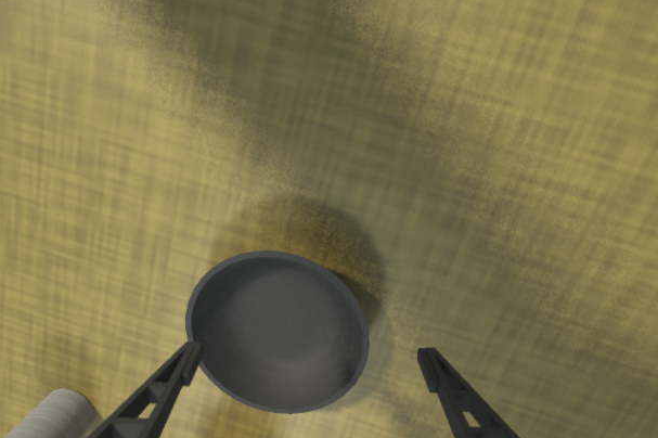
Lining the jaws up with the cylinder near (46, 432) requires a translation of 0.147 m to the left and 0.106 m down.
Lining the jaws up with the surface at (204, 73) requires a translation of 0.049 m to the left and 0.084 m up.
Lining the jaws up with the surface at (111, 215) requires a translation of 0.106 m to the left and 0.013 m up.
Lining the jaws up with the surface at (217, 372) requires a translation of 0.049 m to the left and 0.063 m down.
